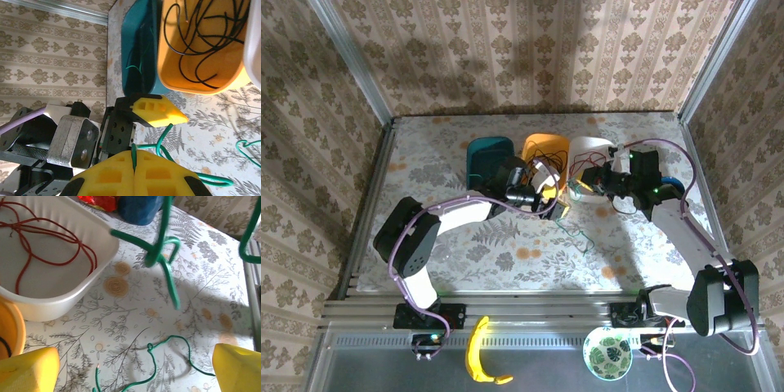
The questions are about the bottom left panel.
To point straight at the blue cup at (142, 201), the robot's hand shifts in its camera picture up.
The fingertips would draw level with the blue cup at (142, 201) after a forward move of 307 millimetres.
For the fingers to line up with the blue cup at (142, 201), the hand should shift 16 millimetres right.
